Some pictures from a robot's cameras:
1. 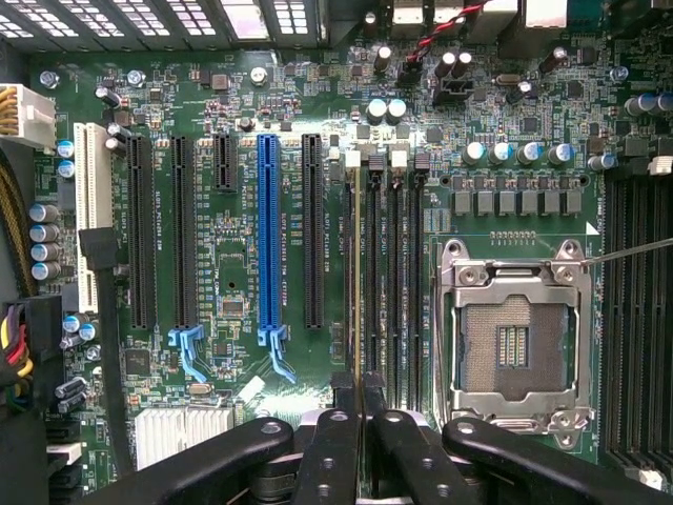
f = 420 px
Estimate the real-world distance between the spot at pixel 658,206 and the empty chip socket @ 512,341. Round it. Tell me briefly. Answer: Looks like 4 inches.
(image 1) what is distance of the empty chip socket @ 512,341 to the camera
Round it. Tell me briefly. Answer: Roughly 8 inches from the viewpoint.
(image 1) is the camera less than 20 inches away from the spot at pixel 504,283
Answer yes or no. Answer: Yes.
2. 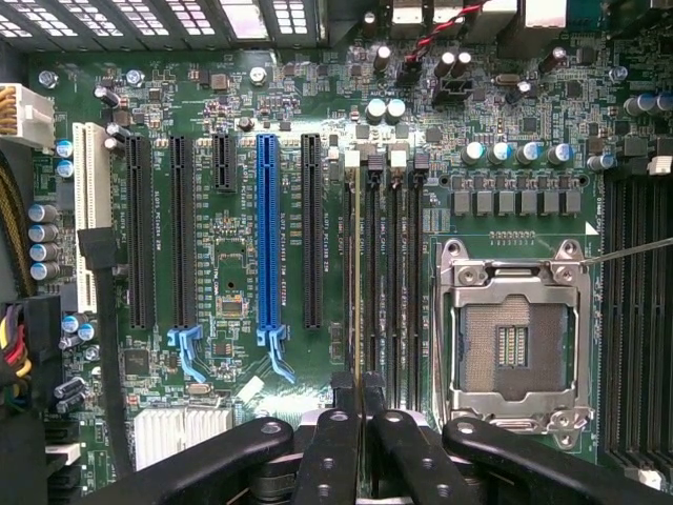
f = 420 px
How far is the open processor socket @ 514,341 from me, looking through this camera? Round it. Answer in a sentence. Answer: I'd say 8 inches.
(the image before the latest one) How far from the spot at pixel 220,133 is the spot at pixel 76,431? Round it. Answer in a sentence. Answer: It comes to 6 inches.
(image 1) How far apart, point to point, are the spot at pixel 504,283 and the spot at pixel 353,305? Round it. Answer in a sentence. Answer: My estimate is 3 inches.
